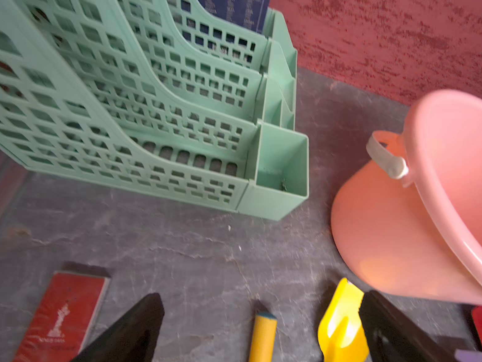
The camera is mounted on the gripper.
Is the horizontal gap from the bucket at pixel (x=446, y=215) to the left edge bigger than half the image width? Answer: yes
Assuming grippers parked at each side edge of the image and the closer one picks things up, will the right gripper pick up the yellow shovel at pixel (x=341, y=335)? Answer: yes
